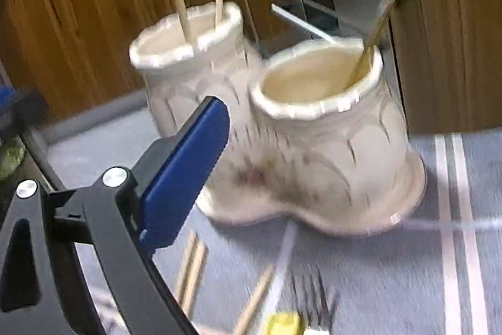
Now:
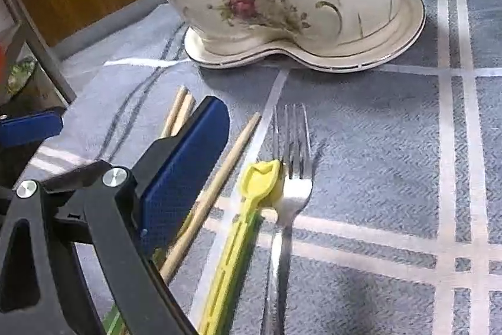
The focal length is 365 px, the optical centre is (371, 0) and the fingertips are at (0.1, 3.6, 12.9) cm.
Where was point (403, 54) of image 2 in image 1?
[407, 216]
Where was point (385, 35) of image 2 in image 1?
[390, 199]
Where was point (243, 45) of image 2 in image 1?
[253, 203]
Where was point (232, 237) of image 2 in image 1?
out of view
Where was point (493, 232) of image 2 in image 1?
out of view
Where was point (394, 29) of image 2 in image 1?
[398, 192]
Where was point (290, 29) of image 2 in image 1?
[300, 198]
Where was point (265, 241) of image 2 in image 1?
out of view
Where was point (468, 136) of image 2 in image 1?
[470, 285]
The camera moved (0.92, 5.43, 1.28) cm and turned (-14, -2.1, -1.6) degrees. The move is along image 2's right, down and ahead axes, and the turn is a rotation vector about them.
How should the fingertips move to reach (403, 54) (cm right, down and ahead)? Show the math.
Same point in image 1: (407, 216)
Lens distortion: too large to triangulate
Depth ≈ 24.8 cm
Right of the camera = (x − centre x) × depth ÷ focal length = (403 − 371) × 24.8 ÷ 365 = 2.2 cm
Down from the camera = (y − centre y) × depth ÷ focal length = (54 − 0) × 24.8 ÷ 365 = 3.7 cm
Offset = (right, down, depth) − fingertips = (2.2, 3.7, 24.8) − (0.1, 3.6, 12.9) = (2.1, 0.1, 11.9) cm
Would the fingertips close on that exact spot? no
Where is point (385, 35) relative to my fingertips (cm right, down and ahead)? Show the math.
Same point in image 1: (390, 199)
Lens distortion: too large to triangulate
Depth ≈ 22.5 cm
Right of the camera = (x − centre x) × depth ÷ focal length = (385 − 371) × 22.5 ÷ 365 = 0.9 cm
Down from the camera = (y − centre y) × depth ÷ focal length = (35 − 0) × 22.5 ÷ 365 = 2.2 cm
Offset = (right, down, depth) − fingertips = (0.9, 2.2, 22.5) − (0.1, 3.6, 12.9) = (0.8, -1.4, 9.6) cm
Would the fingertips close on that exact spot? no
